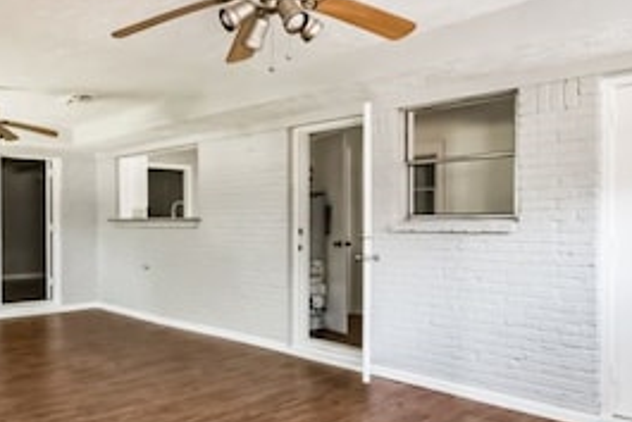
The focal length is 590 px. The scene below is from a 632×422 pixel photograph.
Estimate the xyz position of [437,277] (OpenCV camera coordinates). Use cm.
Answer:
(82, 49, 473)

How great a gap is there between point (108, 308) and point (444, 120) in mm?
5085

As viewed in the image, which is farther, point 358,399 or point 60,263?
point 60,263

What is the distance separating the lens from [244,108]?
534cm

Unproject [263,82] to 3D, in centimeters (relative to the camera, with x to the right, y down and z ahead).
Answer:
(-50, -111, 509)

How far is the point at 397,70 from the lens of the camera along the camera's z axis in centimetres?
428

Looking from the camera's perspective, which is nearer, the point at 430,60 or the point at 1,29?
the point at 1,29

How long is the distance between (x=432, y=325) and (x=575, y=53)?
6.80ft

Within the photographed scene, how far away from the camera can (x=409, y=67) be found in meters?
4.20

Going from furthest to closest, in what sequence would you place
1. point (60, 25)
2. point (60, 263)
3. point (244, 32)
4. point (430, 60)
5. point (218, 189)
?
point (60, 263) → point (218, 189) → point (430, 60) → point (60, 25) → point (244, 32)

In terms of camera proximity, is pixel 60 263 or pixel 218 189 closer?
pixel 218 189

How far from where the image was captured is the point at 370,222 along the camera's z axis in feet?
15.6

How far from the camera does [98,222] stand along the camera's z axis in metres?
7.91

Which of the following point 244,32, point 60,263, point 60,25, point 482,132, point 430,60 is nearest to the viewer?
point 244,32

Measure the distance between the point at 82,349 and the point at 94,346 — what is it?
0.14 meters

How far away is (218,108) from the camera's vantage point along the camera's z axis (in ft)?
18.1

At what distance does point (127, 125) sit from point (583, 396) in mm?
4977

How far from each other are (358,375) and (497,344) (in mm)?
1117

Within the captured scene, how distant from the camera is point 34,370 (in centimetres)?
461

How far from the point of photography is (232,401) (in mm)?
4133

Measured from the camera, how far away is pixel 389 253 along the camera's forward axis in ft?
16.3

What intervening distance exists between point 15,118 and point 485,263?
16.8 ft

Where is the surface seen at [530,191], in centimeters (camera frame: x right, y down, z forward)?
(133, -13, 433)
